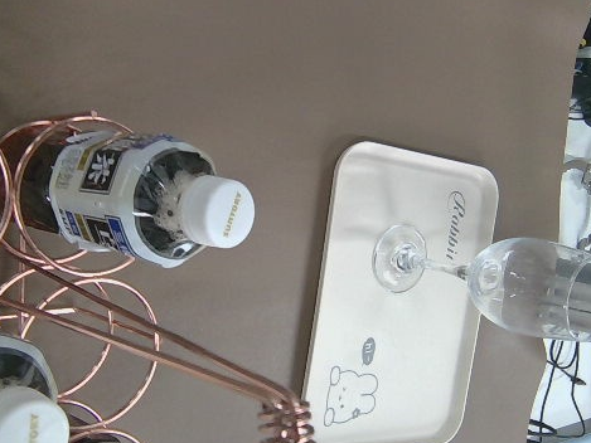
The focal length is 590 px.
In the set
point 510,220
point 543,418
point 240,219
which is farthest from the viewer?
point 543,418

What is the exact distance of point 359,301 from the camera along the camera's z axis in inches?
22.79

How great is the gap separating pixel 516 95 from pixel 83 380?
54.1 cm

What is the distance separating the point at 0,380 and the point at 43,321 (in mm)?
185

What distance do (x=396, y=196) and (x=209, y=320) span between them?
226 millimetres

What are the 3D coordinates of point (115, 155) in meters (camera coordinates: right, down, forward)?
(-0.090, -0.033, 0.290)

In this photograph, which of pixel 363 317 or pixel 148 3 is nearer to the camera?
pixel 148 3

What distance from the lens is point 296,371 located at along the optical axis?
54.6 centimetres

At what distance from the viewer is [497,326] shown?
2.292ft

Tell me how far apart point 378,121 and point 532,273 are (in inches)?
8.19

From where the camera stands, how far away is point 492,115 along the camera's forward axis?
2.156 ft

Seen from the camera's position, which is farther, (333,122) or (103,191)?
(333,122)

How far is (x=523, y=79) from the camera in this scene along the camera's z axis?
680mm

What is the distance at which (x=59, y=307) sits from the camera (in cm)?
42.1

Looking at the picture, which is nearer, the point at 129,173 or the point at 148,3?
the point at 129,173

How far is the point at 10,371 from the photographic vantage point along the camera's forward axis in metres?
0.246

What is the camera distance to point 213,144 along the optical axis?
0.478 meters

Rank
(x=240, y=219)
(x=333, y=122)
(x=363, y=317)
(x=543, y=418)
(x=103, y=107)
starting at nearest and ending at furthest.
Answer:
(x=240, y=219), (x=103, y=107), (x=333, y=122), (x=363, y=317), (x=543, y=418)

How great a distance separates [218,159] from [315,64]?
12.7cm

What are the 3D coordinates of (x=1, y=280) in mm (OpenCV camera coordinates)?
(-206, 41, 398)

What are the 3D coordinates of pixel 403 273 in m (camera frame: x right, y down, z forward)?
(0.109, 0.053, 0.603)

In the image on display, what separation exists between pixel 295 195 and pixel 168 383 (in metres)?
0.195

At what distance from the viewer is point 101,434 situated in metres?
0.337
